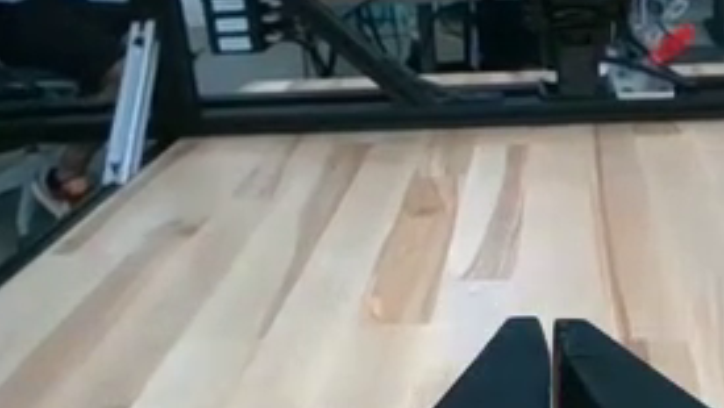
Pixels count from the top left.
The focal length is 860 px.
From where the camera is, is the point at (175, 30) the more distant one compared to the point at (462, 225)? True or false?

True

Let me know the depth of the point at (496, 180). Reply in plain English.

63.9 cm from the camera.

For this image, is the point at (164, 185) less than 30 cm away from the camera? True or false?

False

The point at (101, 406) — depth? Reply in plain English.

It's roughly 42.8 cm from the lens.

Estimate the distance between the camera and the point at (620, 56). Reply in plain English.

About 75.2 cm.

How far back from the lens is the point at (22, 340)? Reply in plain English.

It's 49.9 cm away.

